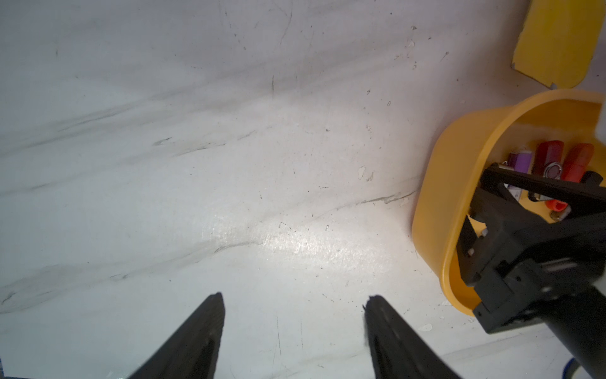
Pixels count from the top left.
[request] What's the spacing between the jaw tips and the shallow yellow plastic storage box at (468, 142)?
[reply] 6.1in
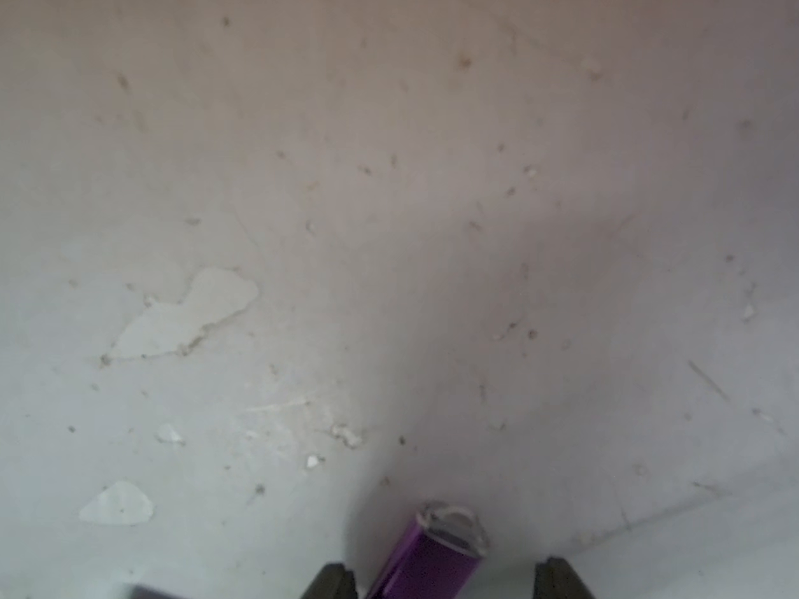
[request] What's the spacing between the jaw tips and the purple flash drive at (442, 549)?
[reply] 0.4in
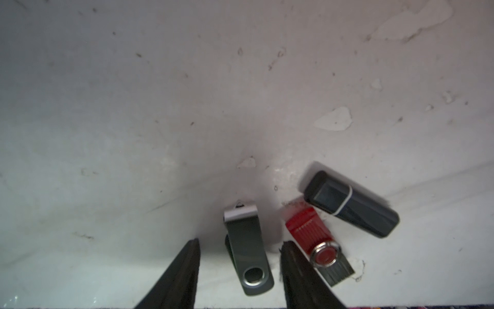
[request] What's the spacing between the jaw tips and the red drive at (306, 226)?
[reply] 1.4in
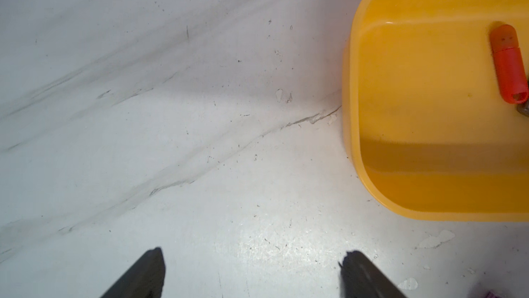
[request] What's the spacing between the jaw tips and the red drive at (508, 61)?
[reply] 10.4in
